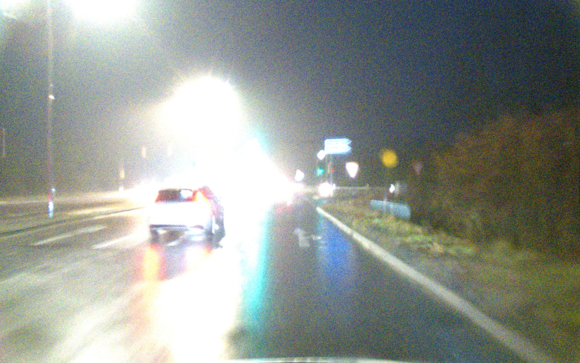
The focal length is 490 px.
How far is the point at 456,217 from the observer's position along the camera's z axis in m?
14.7

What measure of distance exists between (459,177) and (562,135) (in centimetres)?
352

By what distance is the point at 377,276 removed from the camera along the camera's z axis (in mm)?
8194

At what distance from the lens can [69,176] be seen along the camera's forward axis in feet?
222

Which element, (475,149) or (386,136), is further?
(386,136)

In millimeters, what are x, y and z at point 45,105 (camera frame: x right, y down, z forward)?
(-9246, -2571, 18119)

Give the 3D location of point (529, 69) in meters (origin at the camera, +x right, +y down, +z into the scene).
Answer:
(16.10, -7.11, 33.44)

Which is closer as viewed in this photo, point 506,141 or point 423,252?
point 423,252

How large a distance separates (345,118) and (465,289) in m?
42.7

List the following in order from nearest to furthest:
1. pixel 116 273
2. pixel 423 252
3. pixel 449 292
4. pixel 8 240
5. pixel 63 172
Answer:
pixel 449 292 < pixel 116 273 < pixel 423 252 < pixel 8 240 < pixel 63 172

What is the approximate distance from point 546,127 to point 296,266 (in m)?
8.57

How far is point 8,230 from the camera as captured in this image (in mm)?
14254

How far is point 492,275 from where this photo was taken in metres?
6.92

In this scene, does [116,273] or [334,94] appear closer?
[116,273]

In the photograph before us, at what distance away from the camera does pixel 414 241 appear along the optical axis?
11.1 meters

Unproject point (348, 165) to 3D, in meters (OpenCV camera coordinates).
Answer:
(5.45, -1.26, 49.34)

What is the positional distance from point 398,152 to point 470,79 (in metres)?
20.7

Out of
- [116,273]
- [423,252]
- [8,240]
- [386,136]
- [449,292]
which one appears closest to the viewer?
[449,292]

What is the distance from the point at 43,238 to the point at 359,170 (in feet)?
125

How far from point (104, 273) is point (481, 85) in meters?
34.1

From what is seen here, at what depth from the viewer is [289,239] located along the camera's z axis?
13445 mm

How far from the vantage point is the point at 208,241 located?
1256 cm

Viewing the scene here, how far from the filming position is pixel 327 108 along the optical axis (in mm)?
48521
